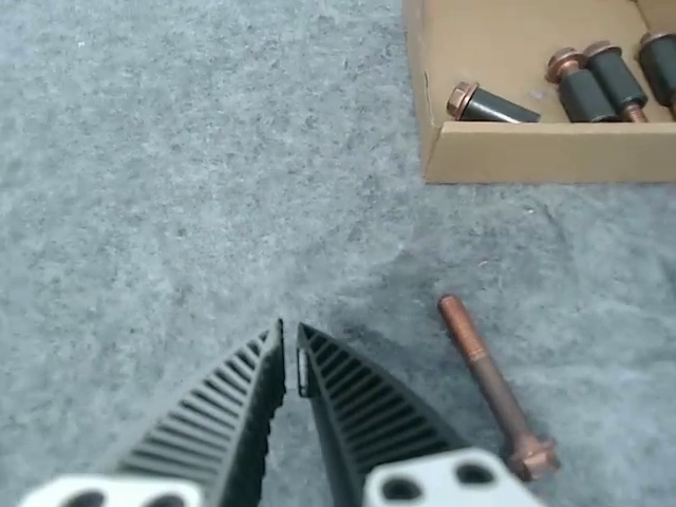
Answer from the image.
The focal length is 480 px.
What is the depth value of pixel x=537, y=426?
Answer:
0.183 m.
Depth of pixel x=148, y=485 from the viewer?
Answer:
0.071 m.
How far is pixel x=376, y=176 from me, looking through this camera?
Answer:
0.239 m.
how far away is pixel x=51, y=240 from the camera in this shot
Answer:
0.224 m.
